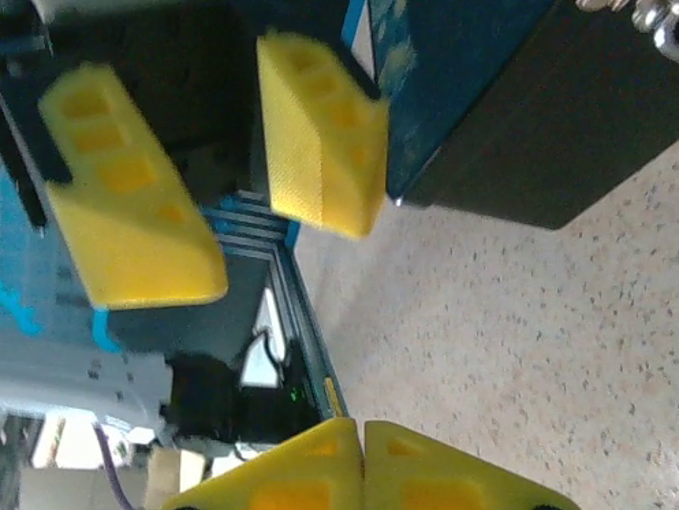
- point 71,190 camera range: 11.2 centimeters
- point 26,364 ↔ point 638,239 distance: 43.2 centimeters
- farthest of point 26,364 and point 14,171: point 26,364
- lens-to-point 146,58 distance: 15.7 centimeters
- farther item, point 148,62 vs point 638,239: point 638,239
- estimated 3D distance, point 14,171 to point 148,62: 5.1 centimeters
- point 239,89 depth (from camera): 17.6 centimeters
